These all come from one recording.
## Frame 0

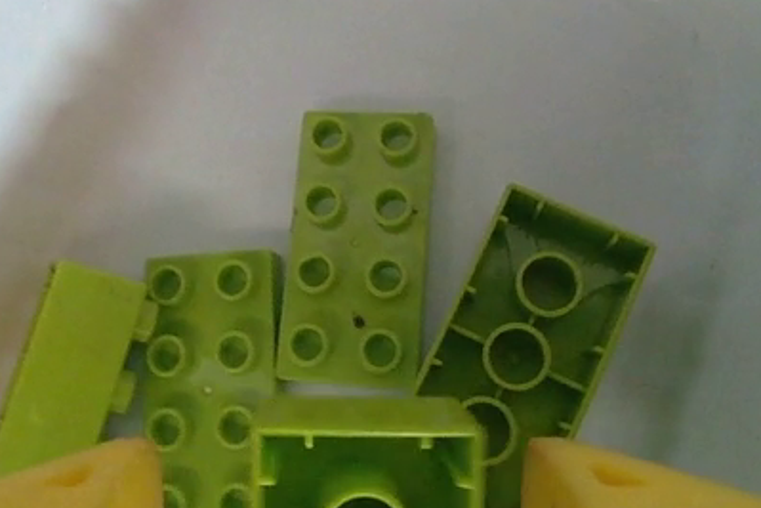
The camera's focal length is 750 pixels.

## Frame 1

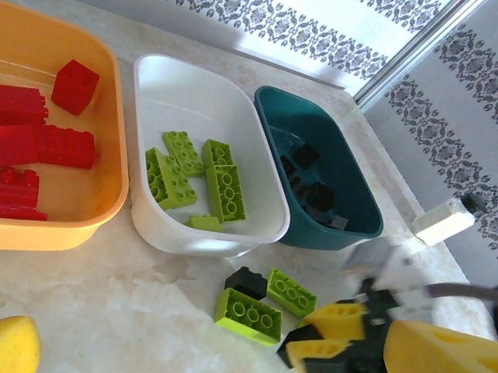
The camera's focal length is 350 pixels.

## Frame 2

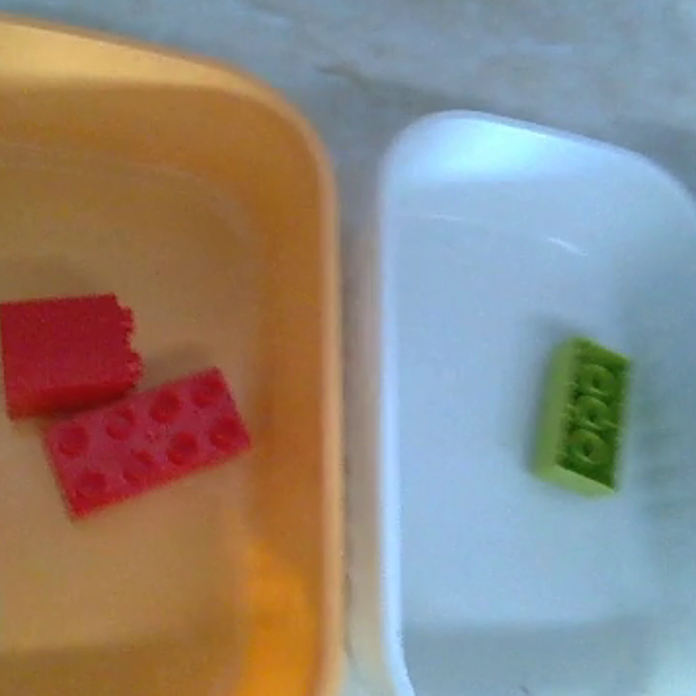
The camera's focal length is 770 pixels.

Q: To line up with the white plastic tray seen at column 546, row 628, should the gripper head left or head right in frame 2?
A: right
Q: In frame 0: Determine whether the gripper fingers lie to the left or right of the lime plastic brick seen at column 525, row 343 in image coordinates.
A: left
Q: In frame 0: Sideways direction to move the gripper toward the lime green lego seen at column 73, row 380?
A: left
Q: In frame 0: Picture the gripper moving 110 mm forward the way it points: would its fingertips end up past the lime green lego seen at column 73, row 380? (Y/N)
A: Y
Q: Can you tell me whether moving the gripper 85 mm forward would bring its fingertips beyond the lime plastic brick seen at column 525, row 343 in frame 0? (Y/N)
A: Y
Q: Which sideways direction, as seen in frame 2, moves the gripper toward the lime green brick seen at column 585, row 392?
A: right
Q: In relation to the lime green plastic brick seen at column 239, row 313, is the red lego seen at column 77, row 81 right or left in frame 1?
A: left
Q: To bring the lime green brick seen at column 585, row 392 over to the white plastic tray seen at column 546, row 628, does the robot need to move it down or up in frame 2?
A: down
